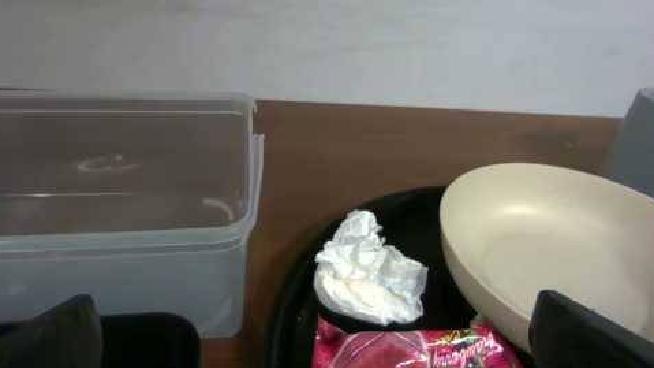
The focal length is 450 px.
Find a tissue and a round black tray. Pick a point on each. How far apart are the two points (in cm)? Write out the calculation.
Tissue: at (370, 281), depth ≈ 29.7 cm
Round black tray: at (407, 208), depth ≈ 41.1 cm
Gap in the image plane ≈ 5.9 cm
Depth gap = 41.1 − 29.7 = 11.4 cm
Distance = √(gap in the image plane² + depth gap²) = √(5.9² + 11.4²) = 12.8 cm
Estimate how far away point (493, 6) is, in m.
0.57
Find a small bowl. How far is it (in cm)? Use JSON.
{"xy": [550, 227], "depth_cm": 39.3}
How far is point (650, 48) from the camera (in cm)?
60.7
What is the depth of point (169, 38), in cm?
58.5
